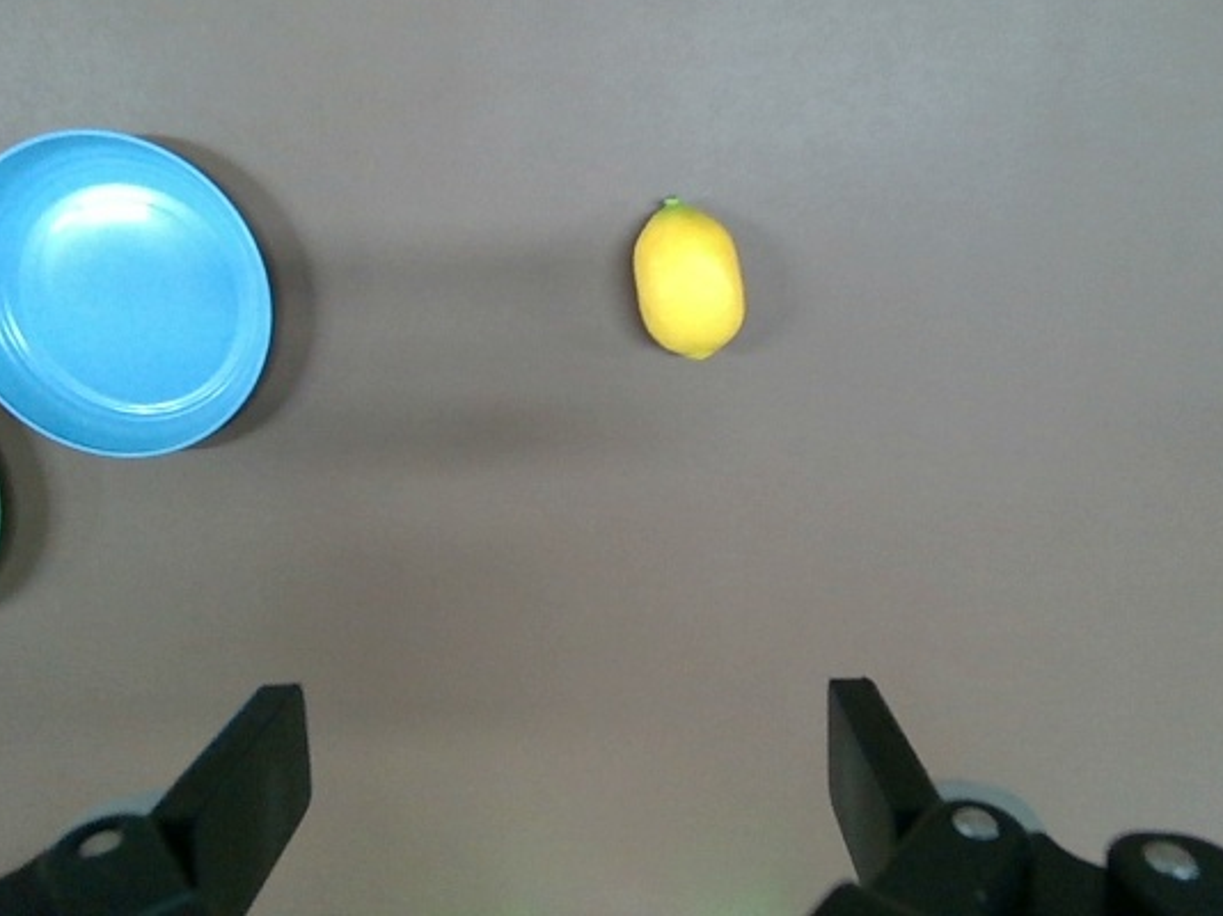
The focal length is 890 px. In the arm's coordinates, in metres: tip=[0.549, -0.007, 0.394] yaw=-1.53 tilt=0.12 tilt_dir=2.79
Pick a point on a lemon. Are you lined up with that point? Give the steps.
Lemon: at (685, 262)
Spot straight below the gripper: (631, 325)
Offset right in the image ≈ 0.032 m
Offset up in the image ≈ 0.045 m
Image right, in the arm's axes = (cos(yaw), sin(yaw)) = (cos(-1.53), sin(-1.53)) = (0.041, -0.999)
Image up, in the arm's axes = (-sin(yaw), cos(yaw)) = (0.999, 0.041)
Move = offset right × image right + offset up × image up = 0.032 × (0.041, -0.999) + 0.045 × (0.999, 0.041) = (0.046, -0.030) m
Target = tip + move = (0.549, -0.007) + (0.046, -0.030) = (0.595, -0.037) m
Distance to move = √(0.046² + (-0.030)²) = 0.055 m
Lined up (within 0.02 m)? 0.055 ≥ 0.02, so no
